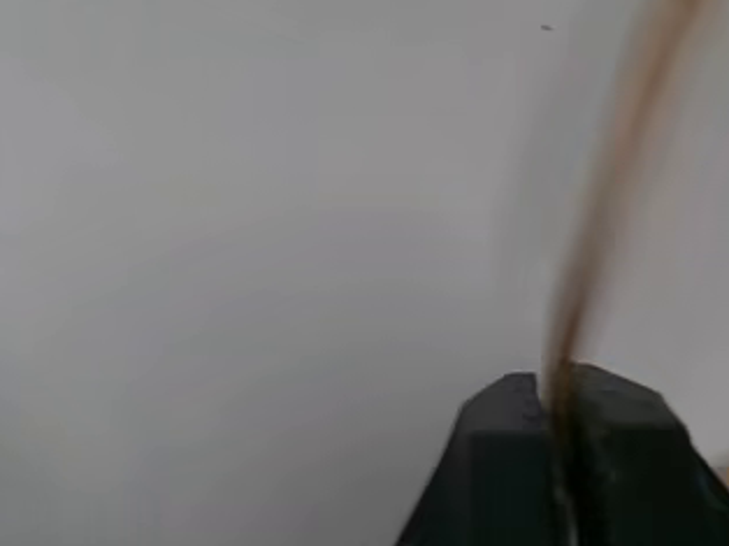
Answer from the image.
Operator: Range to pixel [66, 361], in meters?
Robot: approx. 0.099 meters
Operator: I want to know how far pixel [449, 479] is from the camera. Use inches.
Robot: approx. 2.8 inches
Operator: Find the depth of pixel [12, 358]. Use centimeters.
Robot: approx. 9.8 centimeters
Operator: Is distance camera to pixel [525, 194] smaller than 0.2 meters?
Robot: yes
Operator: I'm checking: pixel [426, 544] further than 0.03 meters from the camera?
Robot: yes
